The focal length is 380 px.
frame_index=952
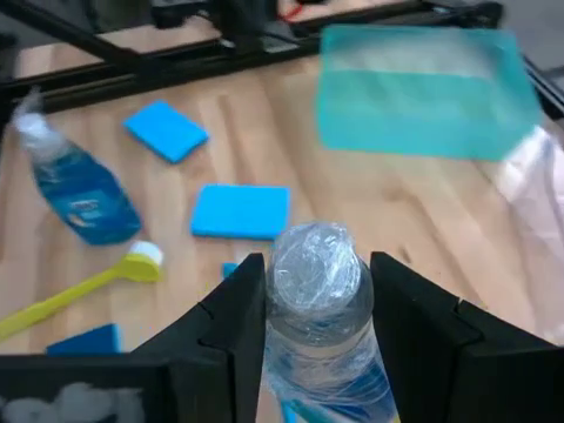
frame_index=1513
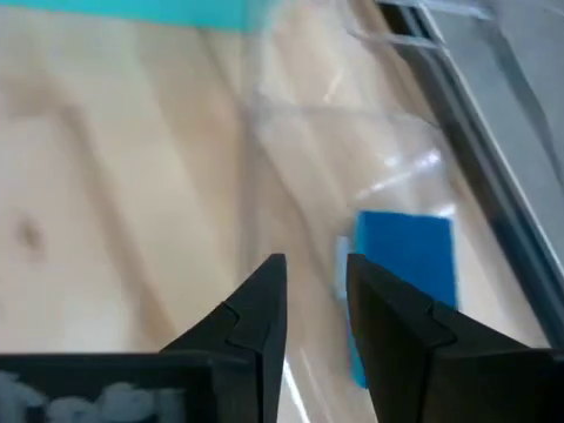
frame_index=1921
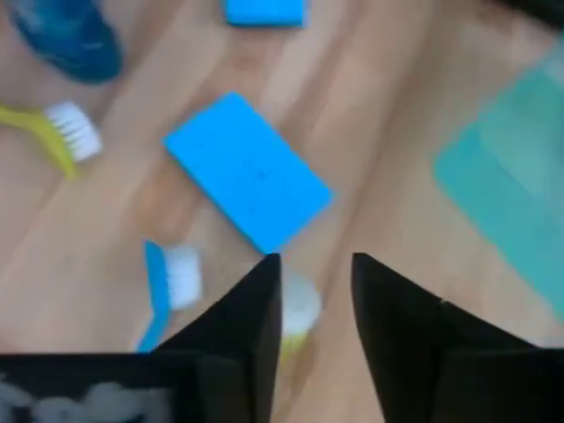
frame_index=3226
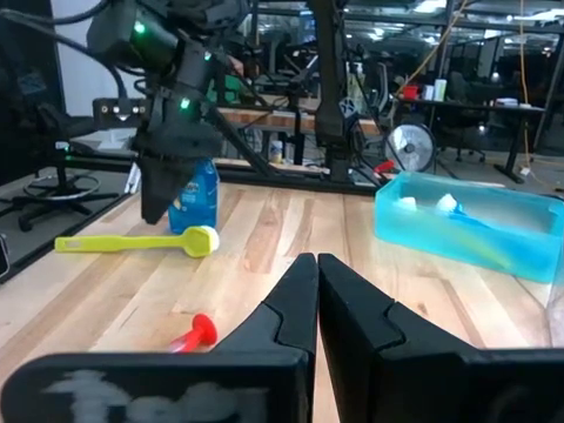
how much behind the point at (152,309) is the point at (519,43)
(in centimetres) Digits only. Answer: 353.6
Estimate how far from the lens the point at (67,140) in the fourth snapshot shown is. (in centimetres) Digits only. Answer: 81.9
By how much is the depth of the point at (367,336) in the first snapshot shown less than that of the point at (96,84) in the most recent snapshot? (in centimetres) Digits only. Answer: 342.4
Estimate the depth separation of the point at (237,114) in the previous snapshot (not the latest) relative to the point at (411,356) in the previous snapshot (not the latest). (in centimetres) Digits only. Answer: 19.4
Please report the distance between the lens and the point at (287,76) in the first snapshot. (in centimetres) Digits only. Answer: 58.5
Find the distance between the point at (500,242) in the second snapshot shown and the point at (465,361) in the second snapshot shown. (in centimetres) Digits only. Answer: 25.7
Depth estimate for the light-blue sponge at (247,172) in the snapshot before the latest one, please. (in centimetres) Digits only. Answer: 25.5
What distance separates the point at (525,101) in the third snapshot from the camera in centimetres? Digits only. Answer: 32.8
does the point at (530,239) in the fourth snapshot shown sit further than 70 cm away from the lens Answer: no
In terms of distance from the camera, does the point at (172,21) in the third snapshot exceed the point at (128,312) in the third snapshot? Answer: yes
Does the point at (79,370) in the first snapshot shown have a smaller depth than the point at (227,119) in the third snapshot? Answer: yes
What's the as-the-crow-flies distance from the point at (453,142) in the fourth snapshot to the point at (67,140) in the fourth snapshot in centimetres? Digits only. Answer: 434.2
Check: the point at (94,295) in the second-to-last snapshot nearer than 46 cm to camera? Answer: yes
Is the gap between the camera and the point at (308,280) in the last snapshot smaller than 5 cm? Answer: no
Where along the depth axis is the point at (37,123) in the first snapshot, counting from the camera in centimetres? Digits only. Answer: 30.7
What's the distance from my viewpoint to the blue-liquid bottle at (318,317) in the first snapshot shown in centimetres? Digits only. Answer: 9.7
